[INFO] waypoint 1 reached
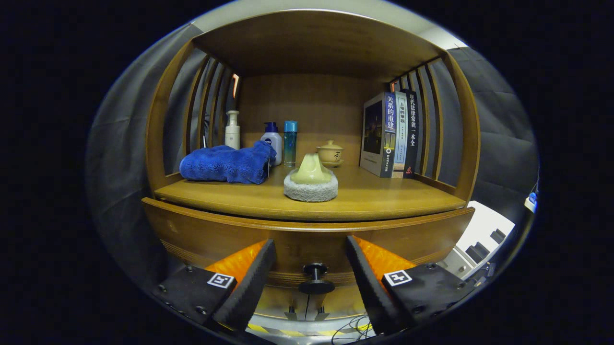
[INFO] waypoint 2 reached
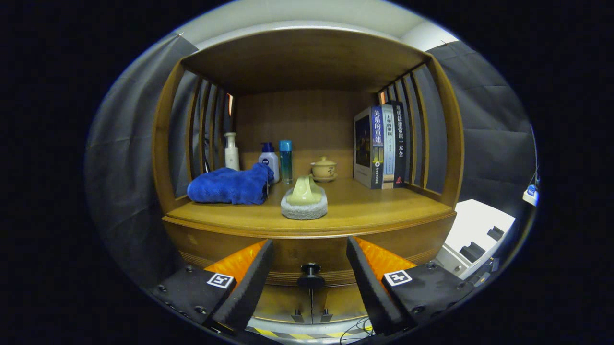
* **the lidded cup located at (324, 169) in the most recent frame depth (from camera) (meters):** 0.459
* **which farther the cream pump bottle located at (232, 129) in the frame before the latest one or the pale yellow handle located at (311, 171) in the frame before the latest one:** cream pump bottle
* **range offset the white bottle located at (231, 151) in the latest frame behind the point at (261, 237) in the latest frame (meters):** 0.249
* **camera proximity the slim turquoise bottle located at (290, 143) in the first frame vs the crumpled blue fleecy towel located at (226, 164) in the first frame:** crumpled blue fleecy towel
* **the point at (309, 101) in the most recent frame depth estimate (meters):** 0.499
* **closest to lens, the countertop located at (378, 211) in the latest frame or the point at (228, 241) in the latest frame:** point at (228, 241) in the latest frame
